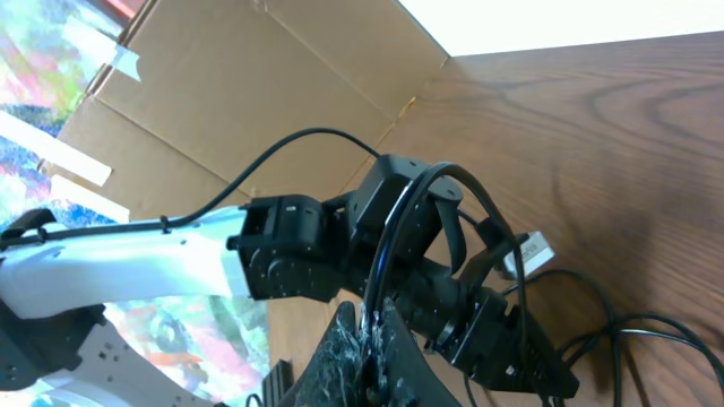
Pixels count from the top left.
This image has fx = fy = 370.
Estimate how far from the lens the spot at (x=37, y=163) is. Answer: 83.0 centimetres
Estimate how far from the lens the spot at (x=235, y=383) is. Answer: 114.0 centimetres
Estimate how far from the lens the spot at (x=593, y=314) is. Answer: 32.9 centimetres
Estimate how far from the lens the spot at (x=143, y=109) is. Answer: 82.6 centimetres
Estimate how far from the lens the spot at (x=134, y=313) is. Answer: 99.3 centimetres
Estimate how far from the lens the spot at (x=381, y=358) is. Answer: 6.5 centimetres
